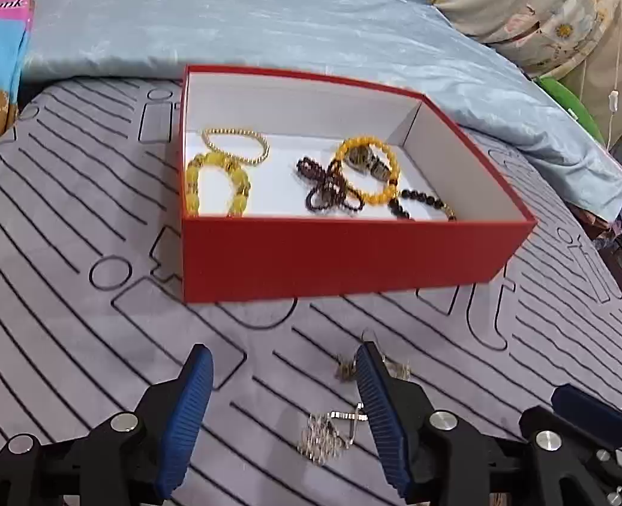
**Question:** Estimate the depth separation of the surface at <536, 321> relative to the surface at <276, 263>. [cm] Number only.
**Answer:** 7

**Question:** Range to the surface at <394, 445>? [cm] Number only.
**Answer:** 8

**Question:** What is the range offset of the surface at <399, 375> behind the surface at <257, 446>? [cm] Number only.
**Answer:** 4

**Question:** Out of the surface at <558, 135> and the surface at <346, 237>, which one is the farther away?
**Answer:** surface at <558, 135>

